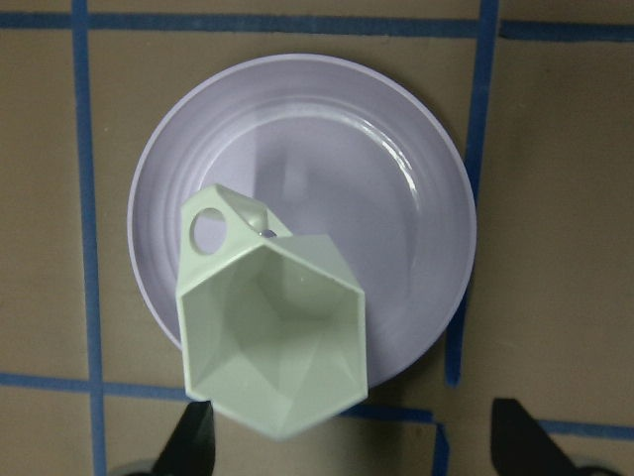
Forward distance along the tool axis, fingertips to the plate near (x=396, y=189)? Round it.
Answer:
Roughly 5 in
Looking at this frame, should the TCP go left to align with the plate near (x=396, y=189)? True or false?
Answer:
False
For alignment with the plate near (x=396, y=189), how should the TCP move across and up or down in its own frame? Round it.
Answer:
Right by 1 in and up by 3 in
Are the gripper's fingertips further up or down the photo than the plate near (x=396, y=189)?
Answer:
Down
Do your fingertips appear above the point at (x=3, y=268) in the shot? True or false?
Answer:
False
